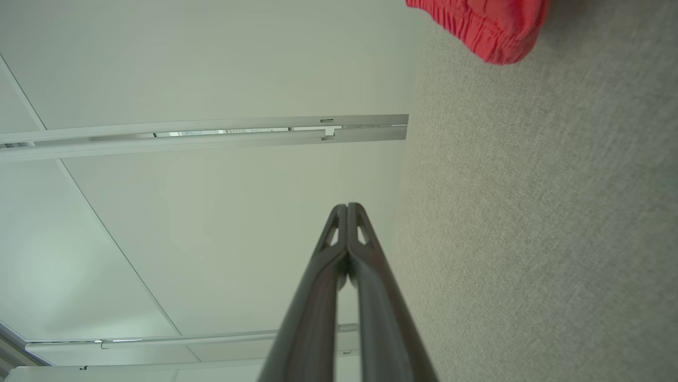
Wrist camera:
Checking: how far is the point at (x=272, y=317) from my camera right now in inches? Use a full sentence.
The range from the camera to the point at (x=272, y=317) is 44.7 inches.

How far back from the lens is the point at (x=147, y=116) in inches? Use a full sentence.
Along the camera's viewing axis, the point at (x=147, y=116) is 25.1 inches out.

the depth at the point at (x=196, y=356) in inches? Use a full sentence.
The estimated depth of the point at (x=196, y=356) from the camera is 49.8 inches.

